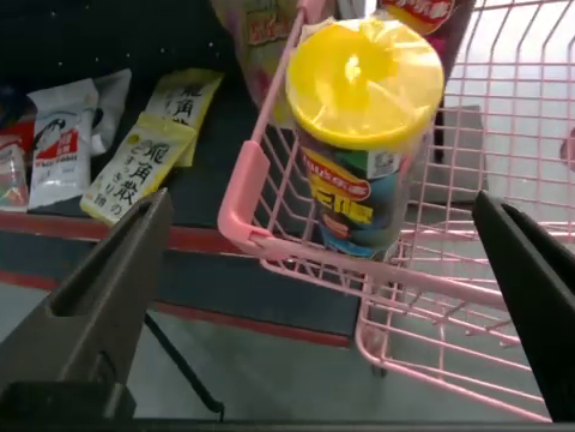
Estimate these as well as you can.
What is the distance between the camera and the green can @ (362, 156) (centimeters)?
~17.3 centimeters
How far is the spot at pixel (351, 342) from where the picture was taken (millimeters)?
~809 millimeters
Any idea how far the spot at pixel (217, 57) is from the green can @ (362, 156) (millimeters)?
~550 millimeters
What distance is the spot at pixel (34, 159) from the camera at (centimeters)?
~68.1 centimeters
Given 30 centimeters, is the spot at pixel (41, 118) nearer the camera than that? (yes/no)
No
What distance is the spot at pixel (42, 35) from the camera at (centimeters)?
~69.9 centimeters
